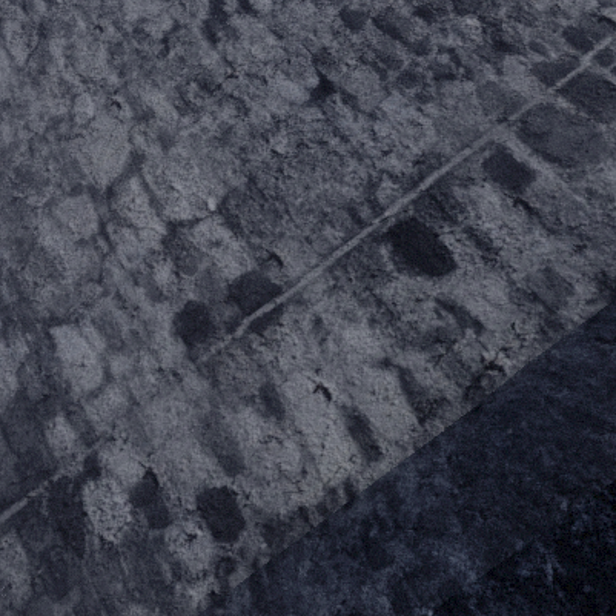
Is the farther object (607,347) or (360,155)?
(360,155)

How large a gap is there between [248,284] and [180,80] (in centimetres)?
119

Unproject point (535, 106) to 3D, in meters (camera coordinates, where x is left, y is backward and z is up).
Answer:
(-0.95, -2.11, 0.86)

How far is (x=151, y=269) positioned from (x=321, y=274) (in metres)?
0.75

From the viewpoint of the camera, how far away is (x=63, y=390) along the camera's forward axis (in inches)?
78.9

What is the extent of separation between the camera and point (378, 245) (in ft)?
6.63

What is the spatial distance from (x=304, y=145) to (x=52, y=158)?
1291 millimetres

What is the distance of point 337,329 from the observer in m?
1.95

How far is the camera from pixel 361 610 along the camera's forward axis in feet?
4.61

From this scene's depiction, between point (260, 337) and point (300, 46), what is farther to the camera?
point (300, 46)

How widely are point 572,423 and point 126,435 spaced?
1.54m

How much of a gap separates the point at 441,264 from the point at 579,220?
1.78ft

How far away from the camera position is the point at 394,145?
2138 mm

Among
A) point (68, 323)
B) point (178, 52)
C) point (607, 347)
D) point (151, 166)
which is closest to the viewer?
point (607, 347)

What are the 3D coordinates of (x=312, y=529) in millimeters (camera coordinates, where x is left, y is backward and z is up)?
(-5, -1768, -752)

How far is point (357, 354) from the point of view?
1913 millimetres

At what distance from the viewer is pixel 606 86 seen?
210 cm

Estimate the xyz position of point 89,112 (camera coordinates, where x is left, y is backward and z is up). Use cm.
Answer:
(114, -240, 102)

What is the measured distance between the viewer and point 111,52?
2.49m

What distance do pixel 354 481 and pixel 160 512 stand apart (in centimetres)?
72

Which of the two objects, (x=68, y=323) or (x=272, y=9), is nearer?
(x=68, y=323)

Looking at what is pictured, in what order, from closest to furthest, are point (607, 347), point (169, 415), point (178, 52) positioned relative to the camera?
point (607, 347), point (169, 415), point (178, 52)

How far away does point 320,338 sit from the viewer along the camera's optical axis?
6.38 feet
